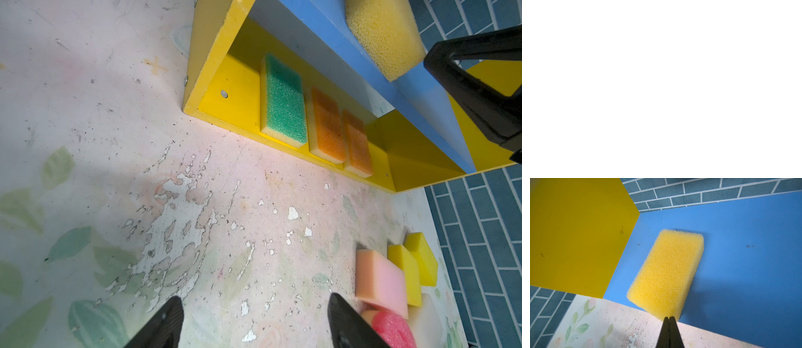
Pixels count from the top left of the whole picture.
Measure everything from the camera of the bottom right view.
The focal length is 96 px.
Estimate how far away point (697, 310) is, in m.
0.118
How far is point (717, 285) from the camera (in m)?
0.123
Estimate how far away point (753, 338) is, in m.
0.094
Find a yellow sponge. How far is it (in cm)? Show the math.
Location: (666, 272)
Edge pixels: (650, 313), (680, 230)
Span in the image = sqrt((680 - 650)**2 + (313 - 230)**2) = 88 px
Physical span ~ 11.4 cm
Depth = focal length * physical span / span in the image = 96 * 11.4 / 88 = 12.4 cm
